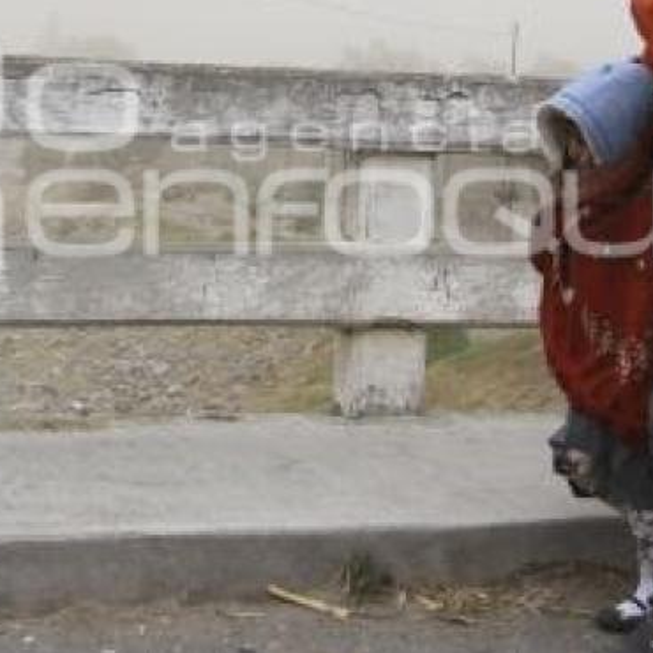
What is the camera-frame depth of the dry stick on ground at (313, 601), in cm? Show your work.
Edge pixels: (265, 589), (351, 615)
Actual size across the line of sight ≈ 20.3 cm
Size in the image = √((351 − 265)² + (615 − 589)²) = 90 px
Focal length ≈ 1650 px
Distance = focal length × actual size / size in the image = 1650 × 20.3 / 90 = 372.2 cm
